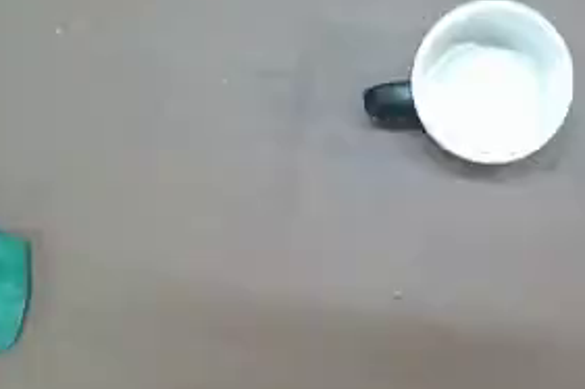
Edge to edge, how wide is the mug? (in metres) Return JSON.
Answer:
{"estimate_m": 0.098}
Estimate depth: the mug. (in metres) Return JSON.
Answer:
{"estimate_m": 0.544}
